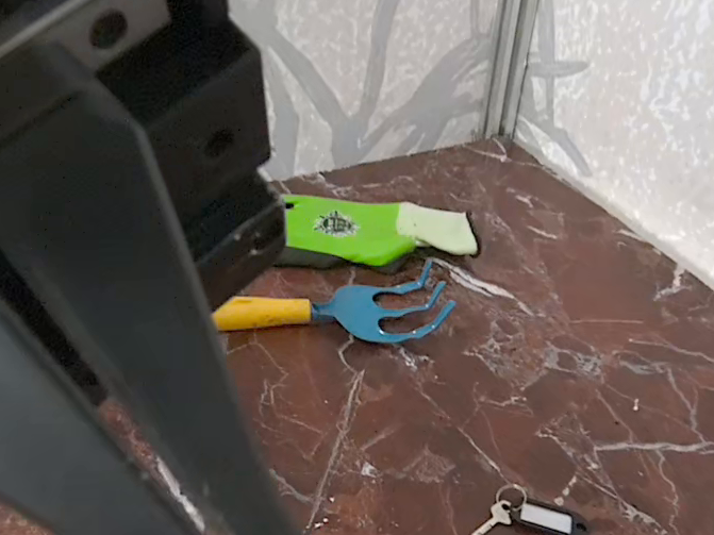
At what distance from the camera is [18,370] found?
0.262 feet

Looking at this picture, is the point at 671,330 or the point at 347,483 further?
the point at 671,330

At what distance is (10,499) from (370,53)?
0.777m

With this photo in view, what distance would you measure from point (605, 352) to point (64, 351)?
0.523 m

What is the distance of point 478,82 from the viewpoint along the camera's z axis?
0.891m

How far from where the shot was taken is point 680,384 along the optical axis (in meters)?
0.528

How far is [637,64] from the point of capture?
2.401 ft

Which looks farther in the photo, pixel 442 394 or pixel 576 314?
pixel 576 314

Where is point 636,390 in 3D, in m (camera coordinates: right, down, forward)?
(0.204, 0.087, 0.520)

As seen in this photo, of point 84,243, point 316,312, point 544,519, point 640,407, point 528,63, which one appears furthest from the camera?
point 528,63

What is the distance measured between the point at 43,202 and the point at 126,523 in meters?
0.036

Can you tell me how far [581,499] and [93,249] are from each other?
1.359 ft

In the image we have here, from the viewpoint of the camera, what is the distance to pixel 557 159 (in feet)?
2.736

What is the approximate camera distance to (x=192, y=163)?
0.418 feet

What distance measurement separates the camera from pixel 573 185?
0.777 m

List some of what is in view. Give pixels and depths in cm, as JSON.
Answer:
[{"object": "black fob", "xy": [537, 520], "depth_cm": 41.4}]

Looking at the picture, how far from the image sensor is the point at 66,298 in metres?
0.084

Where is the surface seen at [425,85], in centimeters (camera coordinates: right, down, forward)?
(7.6, -18.4, 86.4)
